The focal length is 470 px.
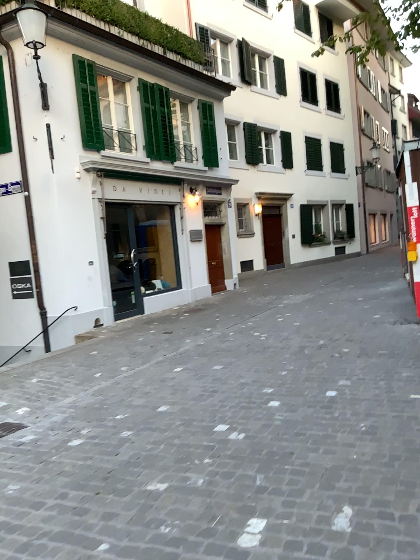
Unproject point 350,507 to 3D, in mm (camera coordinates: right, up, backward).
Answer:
(695, -1152, -2297)

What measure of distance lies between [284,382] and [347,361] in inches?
33.0

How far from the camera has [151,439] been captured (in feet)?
11.4

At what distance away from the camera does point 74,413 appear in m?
4.36

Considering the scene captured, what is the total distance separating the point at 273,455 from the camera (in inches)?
117

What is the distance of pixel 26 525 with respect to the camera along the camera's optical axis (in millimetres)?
2482

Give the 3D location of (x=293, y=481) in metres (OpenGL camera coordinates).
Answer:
(0.47, -1.16, -2.61)

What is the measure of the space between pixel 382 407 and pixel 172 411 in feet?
5.69

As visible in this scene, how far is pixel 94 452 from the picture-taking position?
11.0 ft

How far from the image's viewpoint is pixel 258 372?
16.0ft

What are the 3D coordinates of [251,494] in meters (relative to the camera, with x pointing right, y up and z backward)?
(0.23, -1.19, -2.52)

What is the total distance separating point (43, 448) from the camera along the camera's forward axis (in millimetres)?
3553

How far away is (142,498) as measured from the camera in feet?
8.54

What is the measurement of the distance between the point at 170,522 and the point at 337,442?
1.27 meters

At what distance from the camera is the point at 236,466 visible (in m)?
2.88
